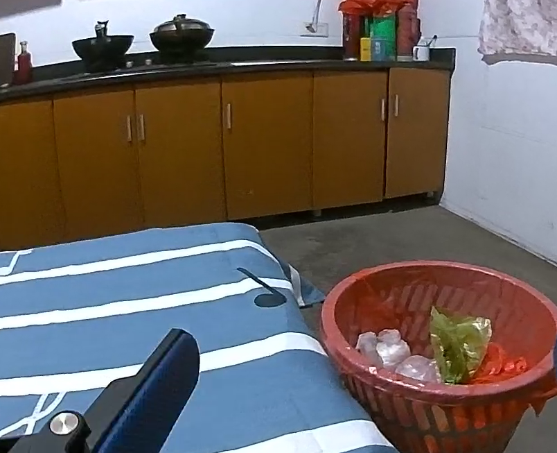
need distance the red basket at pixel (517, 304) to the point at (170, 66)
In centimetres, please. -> 169.1 cm
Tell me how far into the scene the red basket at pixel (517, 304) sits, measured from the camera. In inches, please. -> 19.2 in
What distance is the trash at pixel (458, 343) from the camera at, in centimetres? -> 45.6 cm
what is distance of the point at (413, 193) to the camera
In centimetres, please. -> 218.7 cm
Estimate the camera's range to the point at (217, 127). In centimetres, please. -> 183.0 cm
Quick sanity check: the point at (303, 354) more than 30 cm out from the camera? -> Yes
